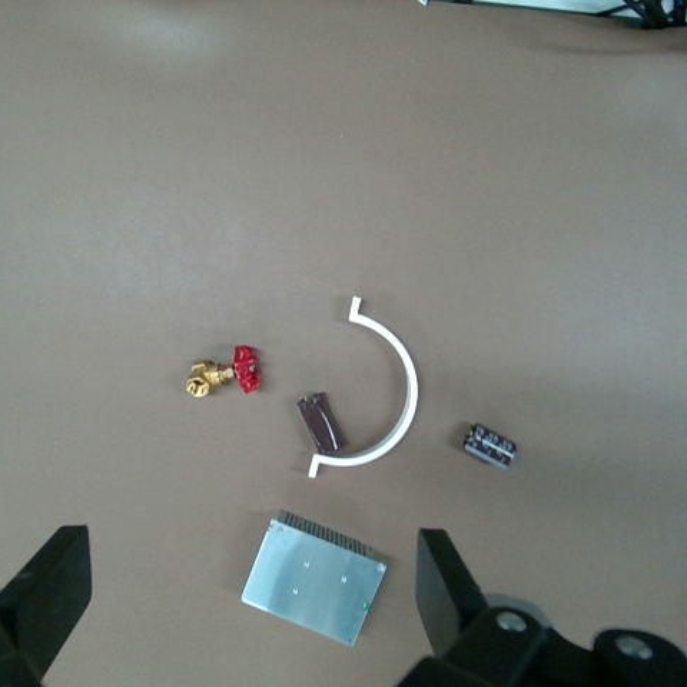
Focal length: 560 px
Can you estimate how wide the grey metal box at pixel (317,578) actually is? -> 131 mm
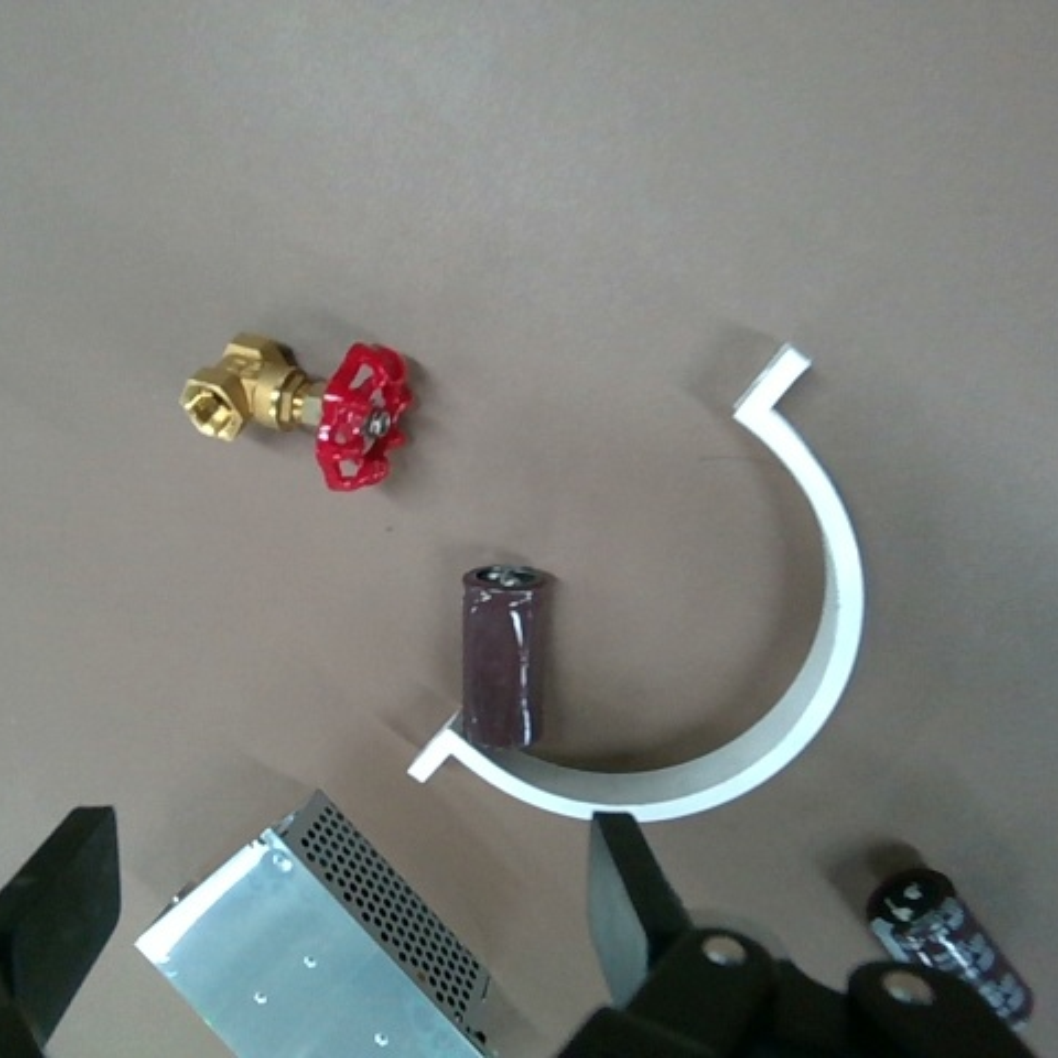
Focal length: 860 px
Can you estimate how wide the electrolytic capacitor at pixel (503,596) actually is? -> 29 mm
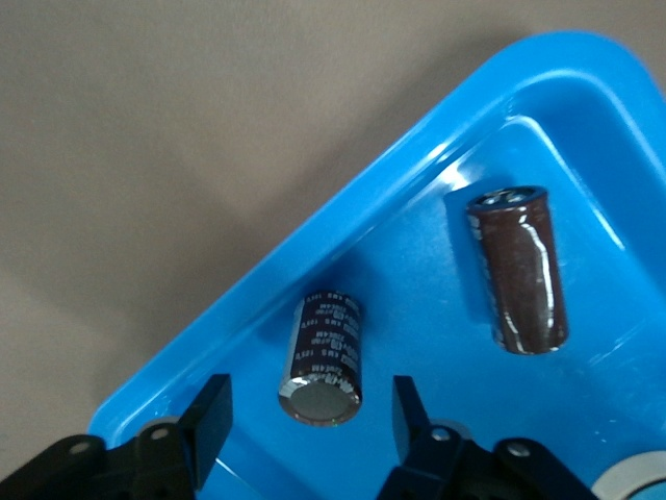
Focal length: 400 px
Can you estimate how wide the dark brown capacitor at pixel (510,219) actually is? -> 25 mm
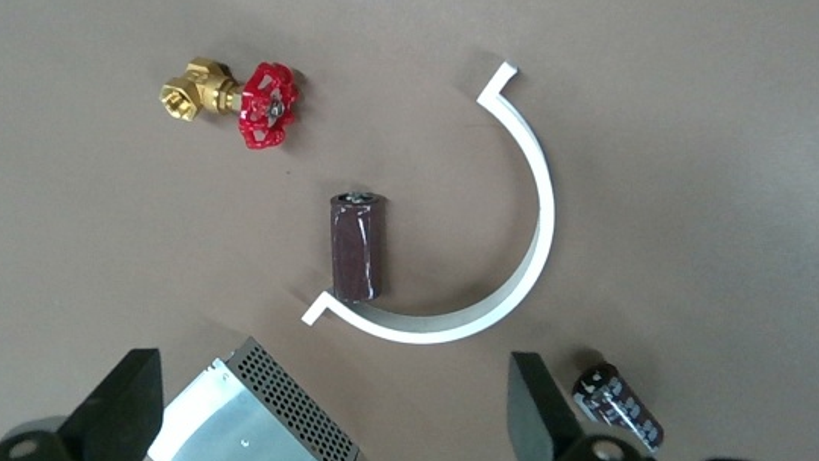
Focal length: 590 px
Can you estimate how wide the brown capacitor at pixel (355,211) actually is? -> 29 mm
